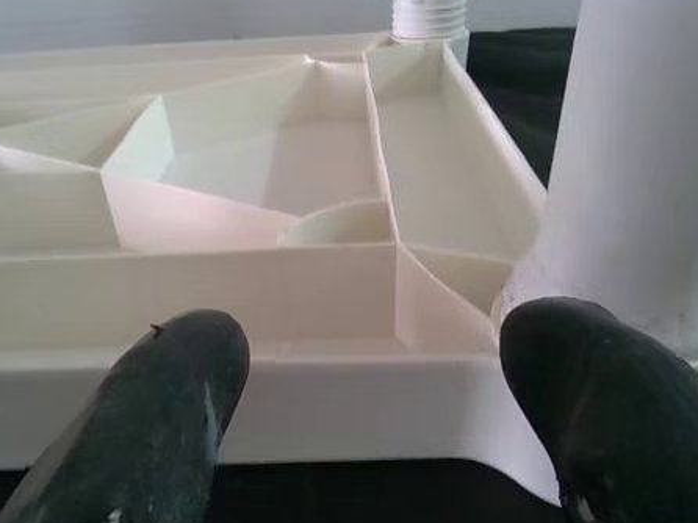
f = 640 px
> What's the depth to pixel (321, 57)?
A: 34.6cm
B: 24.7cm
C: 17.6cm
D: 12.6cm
A: 34.6cm
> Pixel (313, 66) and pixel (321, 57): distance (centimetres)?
1.0cm
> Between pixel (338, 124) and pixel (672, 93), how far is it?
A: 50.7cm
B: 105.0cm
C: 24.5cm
C: 24.5cm
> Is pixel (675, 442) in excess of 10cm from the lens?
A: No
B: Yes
A: No
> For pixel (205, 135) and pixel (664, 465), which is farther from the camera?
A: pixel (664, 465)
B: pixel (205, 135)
B: pixel (205, 135)
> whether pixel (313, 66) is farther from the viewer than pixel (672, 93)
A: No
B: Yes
B: Yes
